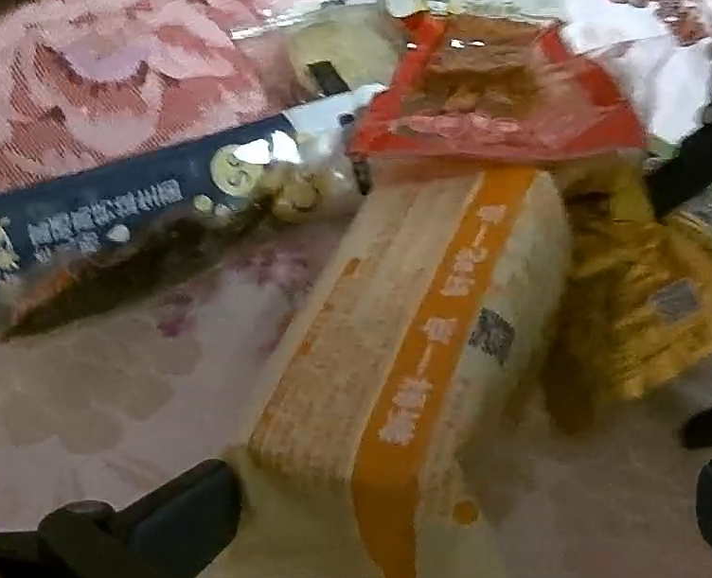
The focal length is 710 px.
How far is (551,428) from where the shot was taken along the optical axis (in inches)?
7.75

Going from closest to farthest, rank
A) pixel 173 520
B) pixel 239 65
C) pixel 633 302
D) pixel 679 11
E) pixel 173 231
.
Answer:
pixel 173 520, pixel 633 302, pixel 173 231, pixel 239 65, pixel 679 11

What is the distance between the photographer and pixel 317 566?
0.151m

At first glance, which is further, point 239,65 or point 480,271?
point 239,65

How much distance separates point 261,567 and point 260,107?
163mm

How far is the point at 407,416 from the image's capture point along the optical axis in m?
0.142

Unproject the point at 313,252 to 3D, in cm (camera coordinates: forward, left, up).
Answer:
(22.6, 1.4, 1.2)

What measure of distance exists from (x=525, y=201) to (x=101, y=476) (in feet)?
0.436

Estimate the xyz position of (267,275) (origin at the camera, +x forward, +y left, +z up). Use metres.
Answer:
(0.219, 0.028, 0.004)

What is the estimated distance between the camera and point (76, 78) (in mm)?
219

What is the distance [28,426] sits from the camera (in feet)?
0.602

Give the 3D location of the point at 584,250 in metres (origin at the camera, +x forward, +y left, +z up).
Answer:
(0.198, -0.066, 0.011)

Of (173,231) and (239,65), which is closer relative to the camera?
(173,231)

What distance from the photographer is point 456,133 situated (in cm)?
19.3

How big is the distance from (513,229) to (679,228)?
0.078m

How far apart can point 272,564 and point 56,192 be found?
12.8 centimetres

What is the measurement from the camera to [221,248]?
222 millimetres

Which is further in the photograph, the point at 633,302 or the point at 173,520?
the point at 633,302

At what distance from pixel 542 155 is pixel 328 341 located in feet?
0.250

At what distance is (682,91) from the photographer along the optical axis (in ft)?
0.969

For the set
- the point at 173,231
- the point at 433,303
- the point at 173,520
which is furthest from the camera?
the point at 173,231

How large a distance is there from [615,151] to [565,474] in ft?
0.304

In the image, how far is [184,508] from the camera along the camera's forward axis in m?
0.117
